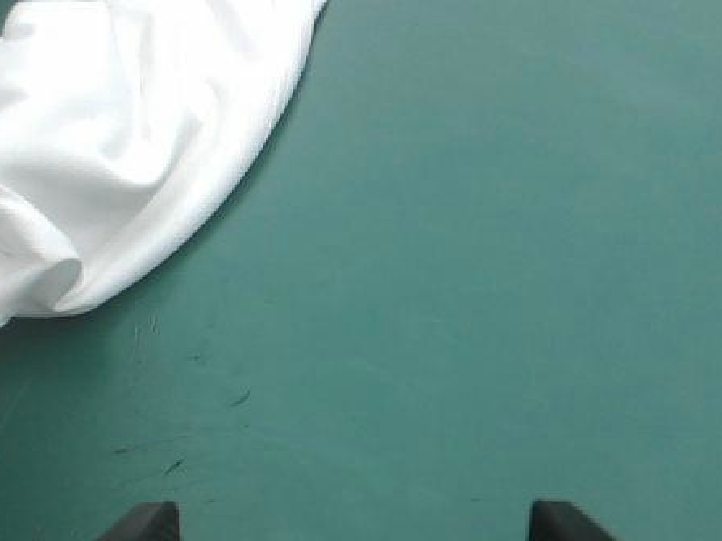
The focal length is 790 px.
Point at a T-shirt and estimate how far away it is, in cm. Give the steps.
Position in the image: (21, 179)
Endpoints: (0, 34), (113, 297)
Size in the image = sqrt((113 - 0)^2 + (297 - 34)^2) = 286 px
Actual size: about 9.8 cm
Distance from the camera = focal length * actual size / size in the image = 790 * 9.8 / 286 = 27.1 cm
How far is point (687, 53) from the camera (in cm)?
39.1
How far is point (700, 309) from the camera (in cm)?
32.1
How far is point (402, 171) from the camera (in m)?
0.340
